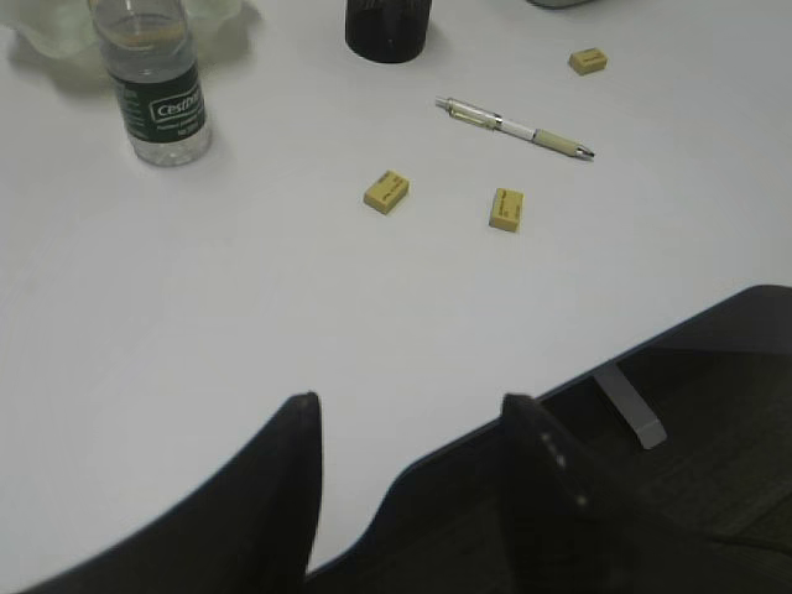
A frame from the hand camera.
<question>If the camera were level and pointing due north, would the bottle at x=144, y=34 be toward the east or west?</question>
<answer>west</answer>
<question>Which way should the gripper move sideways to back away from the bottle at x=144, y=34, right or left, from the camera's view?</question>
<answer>right</answer>
